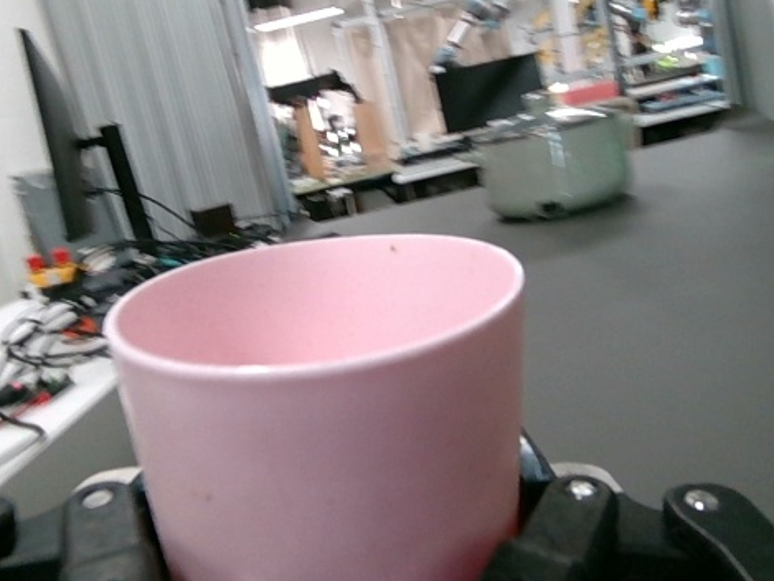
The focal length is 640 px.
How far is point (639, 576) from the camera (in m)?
0.10
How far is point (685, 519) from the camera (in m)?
0.10
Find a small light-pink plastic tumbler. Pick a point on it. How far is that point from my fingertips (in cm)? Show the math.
Where the fingertips would meet: pixel (361, 455), depth ≈ 16.4 cm
Small light-pink plastic tumbler: pixel (327, 413), depth ≈ 8.2 cm
Ahead = object depth − fingertip depth = 8.2 − 16.4 = -8.2 cm
Right of the fingertips ≈ 0.1 cm
Down from the fingertips ≈ -3.7 cm
Straight-line distance = √(ahead² + right² + down²) = √((-8.2)² + 0.1² + (-3.7)²) = 9.0 cm
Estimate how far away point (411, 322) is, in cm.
14.3
